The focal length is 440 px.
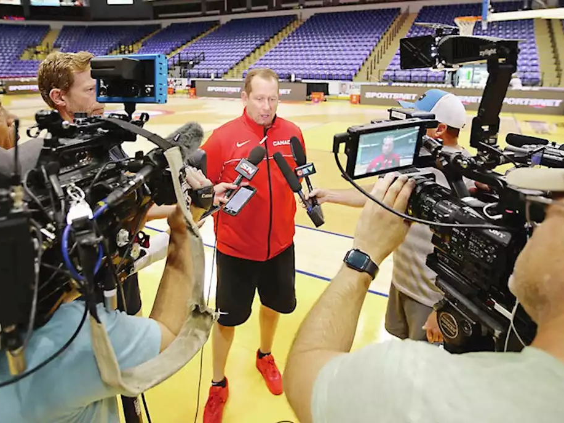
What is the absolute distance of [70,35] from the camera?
2661 cm

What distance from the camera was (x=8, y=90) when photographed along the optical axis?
58.2ft

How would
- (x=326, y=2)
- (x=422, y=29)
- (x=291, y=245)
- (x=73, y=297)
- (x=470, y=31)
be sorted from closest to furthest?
1. (x=73, y=297)
2. (x=291, y=245)
3. (x=470, y=31)
4. (x=422, y=29)
5. (x=326, y=2)

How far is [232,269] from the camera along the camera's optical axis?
2.30 metres

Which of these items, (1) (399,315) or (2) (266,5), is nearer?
(1) (399,315)

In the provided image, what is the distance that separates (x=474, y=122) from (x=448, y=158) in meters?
0.42

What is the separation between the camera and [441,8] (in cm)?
1896

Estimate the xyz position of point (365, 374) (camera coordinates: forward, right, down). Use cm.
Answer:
(70, 13, 26)

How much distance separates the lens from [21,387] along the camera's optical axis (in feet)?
2.59

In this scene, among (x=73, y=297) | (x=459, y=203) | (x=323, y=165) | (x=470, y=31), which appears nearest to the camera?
(x=73, y=297)

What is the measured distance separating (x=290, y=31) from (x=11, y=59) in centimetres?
1412

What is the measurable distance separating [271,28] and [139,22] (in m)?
9.87

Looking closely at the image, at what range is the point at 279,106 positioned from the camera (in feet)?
43.1

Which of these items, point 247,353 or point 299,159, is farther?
point 247,353

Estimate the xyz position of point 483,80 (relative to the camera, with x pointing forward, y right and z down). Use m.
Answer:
(12.98, 5.99, -3.90)

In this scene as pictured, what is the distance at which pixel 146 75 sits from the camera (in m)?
1.49

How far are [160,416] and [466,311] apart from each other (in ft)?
5.79

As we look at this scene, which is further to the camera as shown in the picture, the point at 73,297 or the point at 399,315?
the point at 399,315

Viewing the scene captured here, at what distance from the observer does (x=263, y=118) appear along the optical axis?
7.55ft

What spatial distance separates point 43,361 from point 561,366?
0.84m

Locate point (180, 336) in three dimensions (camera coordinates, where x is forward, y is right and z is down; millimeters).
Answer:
(1048, -241, 296)

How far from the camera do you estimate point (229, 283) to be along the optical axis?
7.57ft

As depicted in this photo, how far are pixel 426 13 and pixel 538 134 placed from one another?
515 inches
